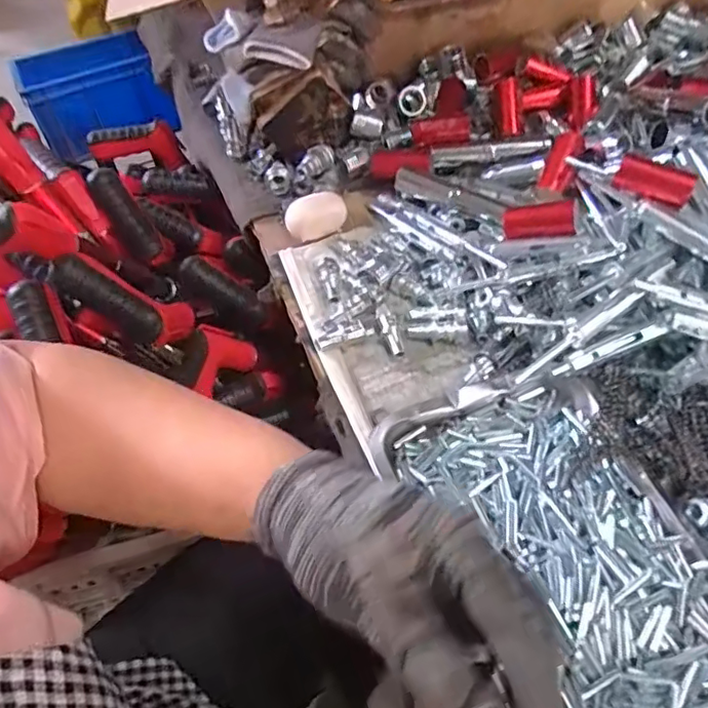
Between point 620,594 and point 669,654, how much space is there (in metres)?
0.042

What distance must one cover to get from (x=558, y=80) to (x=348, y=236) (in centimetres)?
30.4

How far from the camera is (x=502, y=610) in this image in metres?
0.227

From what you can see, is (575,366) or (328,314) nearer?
(575,366)

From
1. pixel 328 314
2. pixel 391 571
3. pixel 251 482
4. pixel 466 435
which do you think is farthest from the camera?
pixel 328 314

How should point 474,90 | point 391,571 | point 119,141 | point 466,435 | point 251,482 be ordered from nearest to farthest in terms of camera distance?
point 391,571 < point 251,482 < point 466,435 < point 474,90 < point 119,141

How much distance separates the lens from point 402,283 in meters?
0.545

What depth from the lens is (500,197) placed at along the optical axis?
0.565 metres

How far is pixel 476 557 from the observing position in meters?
0.235

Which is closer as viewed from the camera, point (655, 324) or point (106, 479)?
point (106, 479)

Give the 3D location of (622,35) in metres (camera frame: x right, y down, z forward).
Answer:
(0.327, -0.389, 0.711)

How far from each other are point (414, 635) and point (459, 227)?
441 millimetres

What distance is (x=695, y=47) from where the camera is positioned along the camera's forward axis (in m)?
0.713

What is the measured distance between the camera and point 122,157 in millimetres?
885

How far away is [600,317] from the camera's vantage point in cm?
44.7

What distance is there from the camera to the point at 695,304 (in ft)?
1.411

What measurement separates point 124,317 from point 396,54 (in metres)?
0.445

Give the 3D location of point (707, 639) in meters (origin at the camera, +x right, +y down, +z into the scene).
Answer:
(0.211, 0.170, 0.348)

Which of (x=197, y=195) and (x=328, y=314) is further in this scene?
(x=197, y=195)

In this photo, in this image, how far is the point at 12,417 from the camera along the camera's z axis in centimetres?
29.9

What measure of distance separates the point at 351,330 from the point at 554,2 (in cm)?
51.1

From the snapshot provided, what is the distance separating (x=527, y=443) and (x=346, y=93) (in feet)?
1.467

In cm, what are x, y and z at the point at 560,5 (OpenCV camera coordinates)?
(25.3, -42.6, 71.2)
